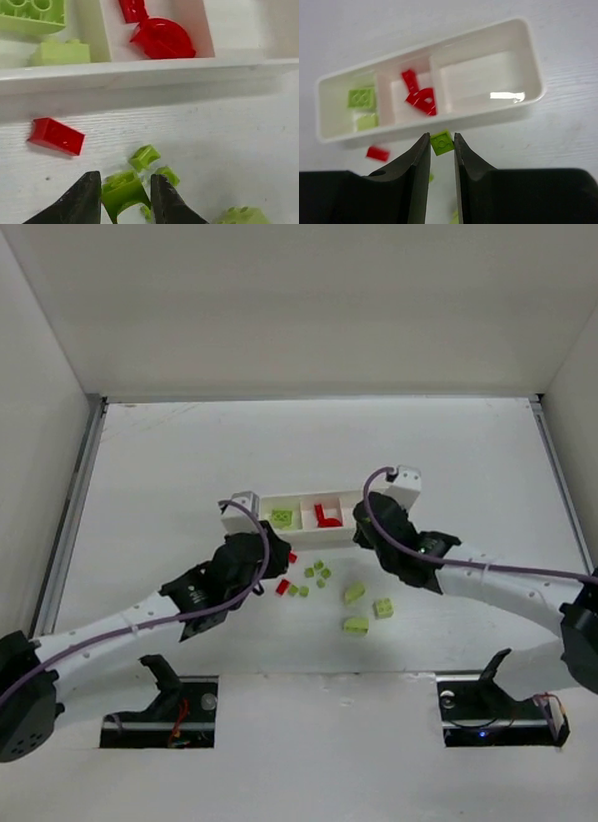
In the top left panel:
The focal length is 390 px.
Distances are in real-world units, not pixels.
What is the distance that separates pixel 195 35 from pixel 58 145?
0.462 feet

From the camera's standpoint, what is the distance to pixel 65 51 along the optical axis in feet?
0.816

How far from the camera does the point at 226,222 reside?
0.304 metres

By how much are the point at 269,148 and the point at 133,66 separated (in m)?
0.180

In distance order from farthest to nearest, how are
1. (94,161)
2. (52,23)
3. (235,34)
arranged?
1. (235,34)
2. (94,161)
3. (52,23)

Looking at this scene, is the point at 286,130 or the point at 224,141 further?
the point at 286,130

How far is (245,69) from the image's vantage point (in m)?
0.301

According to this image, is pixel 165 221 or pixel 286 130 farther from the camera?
pixel 286 130

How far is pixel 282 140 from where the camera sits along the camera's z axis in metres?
0.369

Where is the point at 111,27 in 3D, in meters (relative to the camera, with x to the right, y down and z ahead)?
(-0.029, -0.065, 0.306)

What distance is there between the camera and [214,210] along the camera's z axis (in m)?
0.316

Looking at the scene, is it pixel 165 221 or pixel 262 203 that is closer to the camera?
pixel 165 221

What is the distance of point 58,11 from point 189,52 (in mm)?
104

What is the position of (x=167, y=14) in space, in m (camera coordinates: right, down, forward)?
(0.015, -0.081, 0.334)

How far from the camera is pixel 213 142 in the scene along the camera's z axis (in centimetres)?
33.1

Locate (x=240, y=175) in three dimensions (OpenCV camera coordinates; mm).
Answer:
(79, 55, 336)

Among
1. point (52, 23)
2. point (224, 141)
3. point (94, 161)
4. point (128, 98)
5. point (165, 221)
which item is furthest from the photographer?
point (224, 141)

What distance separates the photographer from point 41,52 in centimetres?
24.2

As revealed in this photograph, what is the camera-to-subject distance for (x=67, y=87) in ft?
0.875

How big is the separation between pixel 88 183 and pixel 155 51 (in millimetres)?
188

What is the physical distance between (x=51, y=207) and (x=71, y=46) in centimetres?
16.3

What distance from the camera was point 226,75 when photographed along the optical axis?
31.7cm

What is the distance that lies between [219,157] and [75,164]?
125 millimetres
